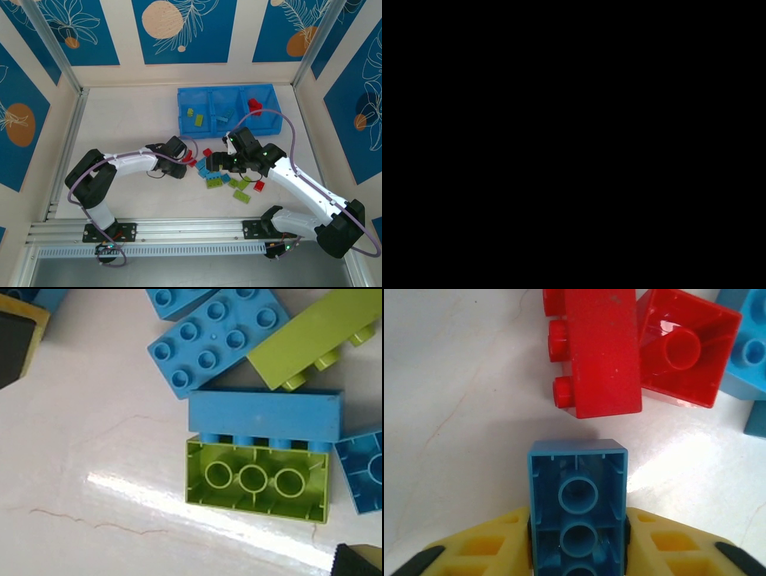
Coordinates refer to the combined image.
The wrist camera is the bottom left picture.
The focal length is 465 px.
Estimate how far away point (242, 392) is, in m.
0.199
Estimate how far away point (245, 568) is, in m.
0.237
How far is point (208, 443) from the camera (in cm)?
21.5
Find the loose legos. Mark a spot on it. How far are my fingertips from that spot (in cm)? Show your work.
Where the fingertips would meet: at (130, 563), depth ≈ 9.4 cm
Loose legos: at (221, 345), depth ≈ 21.4 cm
Forward = object depth - fingertip depth = 21.4 - 9.4 = 12.0 cm
Right of the fingertips ≈ 4.3 cm
Down from the fingertips ≈ -5.8 cm
Total distance = √(forward² + right² + down²) = √(12.0² + 4.3² + (-5.8)²) = 14.0 cm
